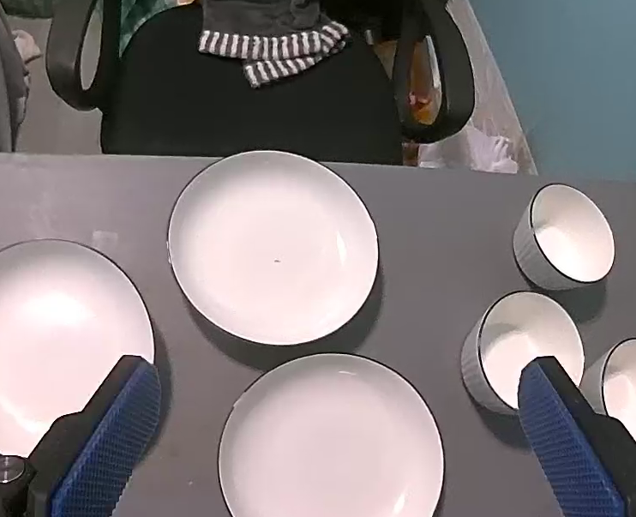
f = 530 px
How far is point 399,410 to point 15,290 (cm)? about 32.0 centimetres
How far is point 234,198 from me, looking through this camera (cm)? about 42.2 centimetres
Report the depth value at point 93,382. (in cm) about 36.7 centimetres
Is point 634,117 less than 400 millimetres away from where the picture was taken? no
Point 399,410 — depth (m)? about 0.401 metres
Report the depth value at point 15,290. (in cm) about 37.4 centimetres
